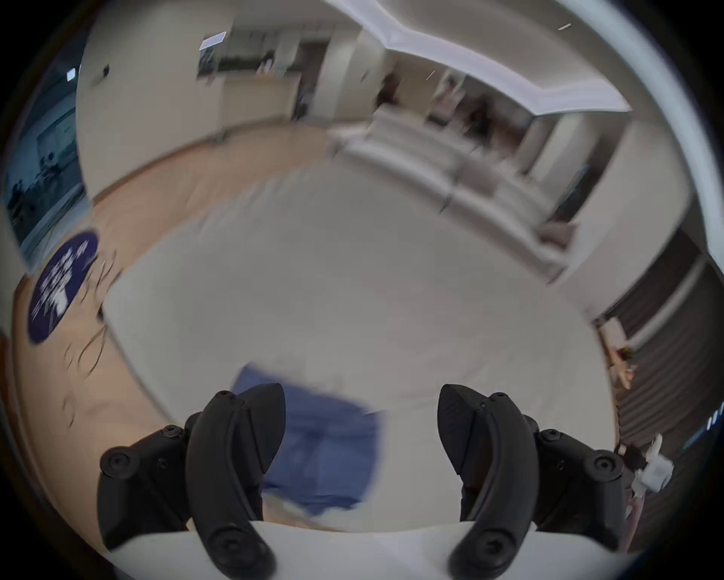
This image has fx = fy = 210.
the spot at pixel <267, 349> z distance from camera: 37cm.
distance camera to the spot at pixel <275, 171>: 193cm.
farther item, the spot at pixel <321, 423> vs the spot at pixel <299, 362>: The spot at pixel <299, 362>.
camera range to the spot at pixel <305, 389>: 35cm.
